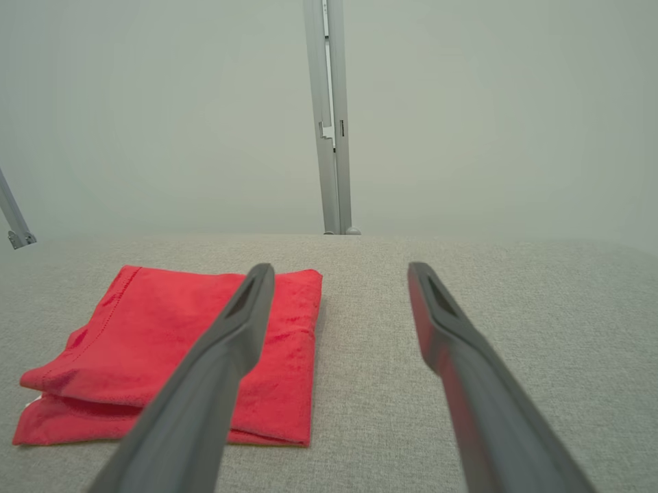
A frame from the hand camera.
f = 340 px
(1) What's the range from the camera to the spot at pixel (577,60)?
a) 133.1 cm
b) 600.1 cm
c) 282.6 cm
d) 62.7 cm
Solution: d
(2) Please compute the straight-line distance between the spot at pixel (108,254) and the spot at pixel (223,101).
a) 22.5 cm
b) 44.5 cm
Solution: b
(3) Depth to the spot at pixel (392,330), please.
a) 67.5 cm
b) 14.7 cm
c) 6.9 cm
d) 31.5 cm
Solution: d
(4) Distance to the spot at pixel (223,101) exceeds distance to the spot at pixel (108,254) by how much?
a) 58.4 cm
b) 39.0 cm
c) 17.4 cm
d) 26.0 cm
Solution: d
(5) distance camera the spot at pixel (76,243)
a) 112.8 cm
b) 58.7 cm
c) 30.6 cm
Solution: b
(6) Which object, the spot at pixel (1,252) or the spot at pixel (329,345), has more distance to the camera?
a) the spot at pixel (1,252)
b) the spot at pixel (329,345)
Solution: a
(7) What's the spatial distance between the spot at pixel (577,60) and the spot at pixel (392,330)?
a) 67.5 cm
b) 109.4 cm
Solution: a
